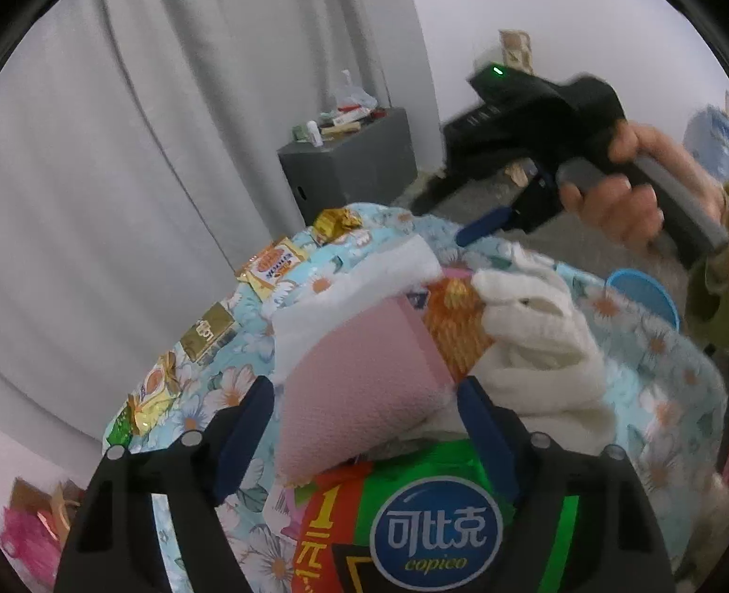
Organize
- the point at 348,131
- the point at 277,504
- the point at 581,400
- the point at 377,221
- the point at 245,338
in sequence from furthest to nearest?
1. the point at 348,131
2. the point at 377,221
3. the point at 245,338
4. the point at 277,504
5. the point at 581,400

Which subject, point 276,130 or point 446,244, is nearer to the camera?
point 446,244

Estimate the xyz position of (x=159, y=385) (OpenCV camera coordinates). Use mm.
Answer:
(-252, 106, 280)

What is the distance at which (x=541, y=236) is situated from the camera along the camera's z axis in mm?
970

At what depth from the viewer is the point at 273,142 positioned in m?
1.06

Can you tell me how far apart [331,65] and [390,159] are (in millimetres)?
591

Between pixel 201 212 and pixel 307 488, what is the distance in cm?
97.4

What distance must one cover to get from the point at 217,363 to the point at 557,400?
1.039 ft

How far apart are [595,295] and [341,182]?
966 mm

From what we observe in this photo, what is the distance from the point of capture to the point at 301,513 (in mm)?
141

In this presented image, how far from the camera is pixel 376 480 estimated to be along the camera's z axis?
12.1 centimetres

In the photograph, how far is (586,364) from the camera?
0.11 meters

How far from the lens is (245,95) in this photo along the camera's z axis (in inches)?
29.34

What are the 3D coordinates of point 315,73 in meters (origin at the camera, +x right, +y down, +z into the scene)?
(-0.224, -1.044, 1.053)

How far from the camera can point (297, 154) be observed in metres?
1.02

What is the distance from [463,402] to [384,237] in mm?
286

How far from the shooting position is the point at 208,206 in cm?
86.5

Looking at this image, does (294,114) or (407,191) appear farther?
(407,191)

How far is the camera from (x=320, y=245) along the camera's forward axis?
0.38 meters

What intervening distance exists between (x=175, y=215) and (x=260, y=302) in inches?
26.54

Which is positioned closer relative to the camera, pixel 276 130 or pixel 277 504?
pixel 277 504

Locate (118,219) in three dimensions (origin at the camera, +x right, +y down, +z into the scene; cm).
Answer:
(-70.7, -23.3, 59.4)

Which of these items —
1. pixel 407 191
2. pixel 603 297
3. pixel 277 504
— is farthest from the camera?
pixel 407 191
